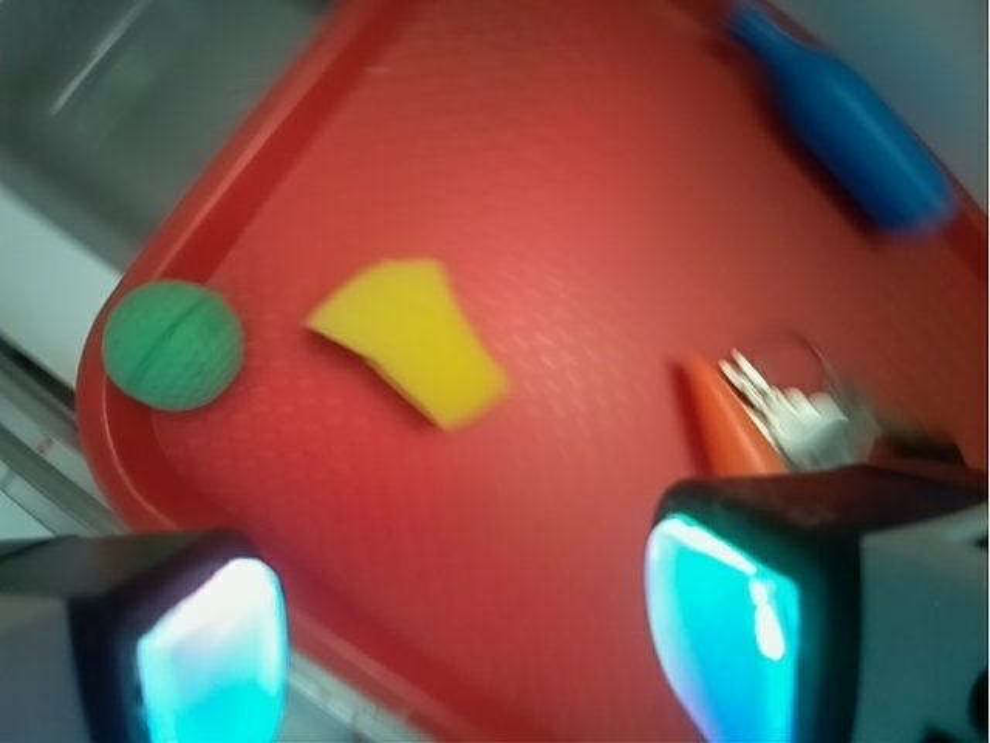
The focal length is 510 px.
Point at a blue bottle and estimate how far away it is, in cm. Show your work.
Position in the image: (832, 112)
Endpoints: (806, 144), (870, 87)
Size in pixels = √((870 - 806)² + (144 - 87)²) = 86 px
Physical size ≈ 3.5 cm
Depth = focal length × physical size / size in pixels = 510 × 3.5 / 86 = 20.8 cm
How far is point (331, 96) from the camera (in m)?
0.192
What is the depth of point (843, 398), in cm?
20.1
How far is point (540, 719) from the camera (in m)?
0.183
